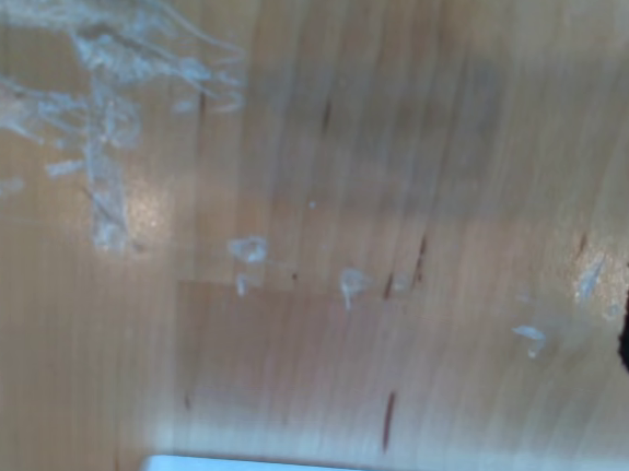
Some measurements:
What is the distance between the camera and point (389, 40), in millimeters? 93mm
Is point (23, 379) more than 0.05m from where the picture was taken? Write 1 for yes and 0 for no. 1
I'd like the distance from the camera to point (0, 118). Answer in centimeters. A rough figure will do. 10cm
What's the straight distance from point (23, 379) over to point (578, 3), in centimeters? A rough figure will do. 11cm
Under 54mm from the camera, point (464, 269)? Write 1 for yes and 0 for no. 0
